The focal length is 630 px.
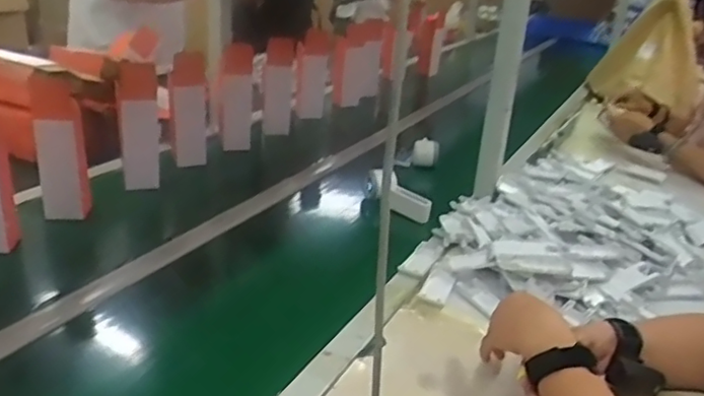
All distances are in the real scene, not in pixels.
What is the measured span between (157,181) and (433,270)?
0.570 metres

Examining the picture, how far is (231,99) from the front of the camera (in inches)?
55.75

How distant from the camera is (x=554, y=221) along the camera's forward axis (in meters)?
1.092

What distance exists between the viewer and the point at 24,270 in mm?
1059

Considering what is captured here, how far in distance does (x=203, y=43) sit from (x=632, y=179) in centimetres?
106.1

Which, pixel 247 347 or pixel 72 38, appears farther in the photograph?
pixel 72 38

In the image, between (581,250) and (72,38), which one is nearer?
(581,250)

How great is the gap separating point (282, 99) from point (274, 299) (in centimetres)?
58.7

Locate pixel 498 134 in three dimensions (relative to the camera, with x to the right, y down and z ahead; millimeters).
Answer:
(301, -130, 1292)

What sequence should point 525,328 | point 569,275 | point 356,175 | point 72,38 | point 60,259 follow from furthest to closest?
point 72,38, point 356,175, point 60,259, point 569,275, point 525,328

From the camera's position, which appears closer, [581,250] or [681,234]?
[581,250]

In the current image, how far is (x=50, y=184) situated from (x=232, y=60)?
0.490 meters

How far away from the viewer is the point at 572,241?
1.031m

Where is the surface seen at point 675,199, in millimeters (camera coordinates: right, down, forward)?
(686, 3, 1335)

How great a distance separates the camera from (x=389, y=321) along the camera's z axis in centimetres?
87.3

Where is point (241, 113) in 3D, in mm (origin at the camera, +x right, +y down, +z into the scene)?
(-251, -193, 1435)

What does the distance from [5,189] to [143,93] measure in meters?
0.292

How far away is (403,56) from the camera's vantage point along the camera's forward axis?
7.659 feet

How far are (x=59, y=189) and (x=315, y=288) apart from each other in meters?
0.529

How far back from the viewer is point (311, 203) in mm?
1706

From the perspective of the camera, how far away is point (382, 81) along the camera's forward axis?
2.118 m

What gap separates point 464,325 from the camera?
869 mm

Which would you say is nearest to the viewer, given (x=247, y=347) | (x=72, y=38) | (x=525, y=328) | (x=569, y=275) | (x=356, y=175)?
(x=525, y=328)
